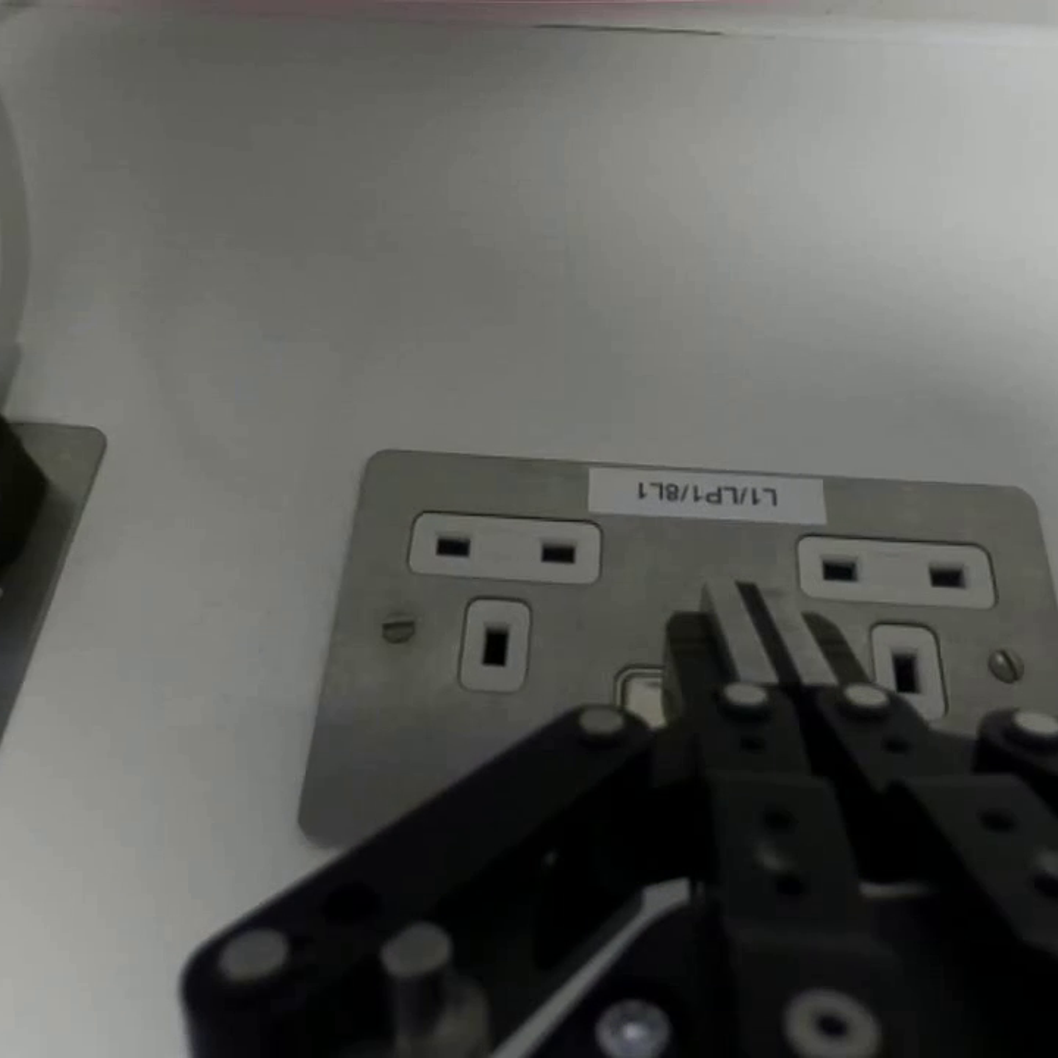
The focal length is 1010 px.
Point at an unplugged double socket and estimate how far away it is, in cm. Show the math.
Position in the image: (637, 604)
Edges: (328, 655), (1042, 532)
Span in pixels = √((1042 − 328)² + (655 − 532)²) = 725 px
True span ≈ 15.2 cm
Depth = focal length × true span / span in pixels = 1010 × 15.2 / 725 = 21.2 cm
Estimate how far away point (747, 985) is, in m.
0.074
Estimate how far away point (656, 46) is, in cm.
29.9
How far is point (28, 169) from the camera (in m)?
0.272
